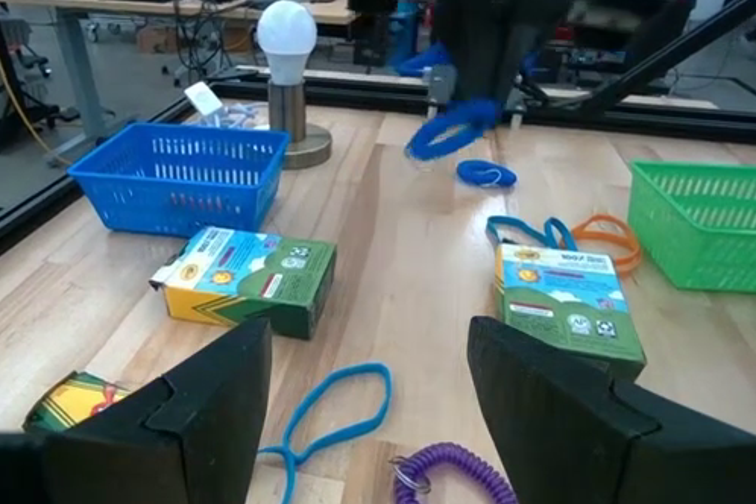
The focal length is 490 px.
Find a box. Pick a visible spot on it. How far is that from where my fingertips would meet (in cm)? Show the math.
Where the fingertips would meet: pixel (374, 342), depth ≈ 11.0 cm
Box: pixel (242, 275), depth ≈ 31.6 cm
Forward = object depth − fingertip depth = 31.6 − 11.0 = 20.6 cm
Right of the fingertips ≈ -6.6 cm
Down from the fingertips ≈ -0.7 cm
Straight-line distance = √(forward² + right² + down²) = √(20.6² + (-6.6)² + (-0.7)²) = 21.6 cm
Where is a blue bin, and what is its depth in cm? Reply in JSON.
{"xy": [201, 190], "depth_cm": 35.7}
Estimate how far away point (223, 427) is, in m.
0.074
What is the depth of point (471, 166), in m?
0.514
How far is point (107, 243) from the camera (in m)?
0.393
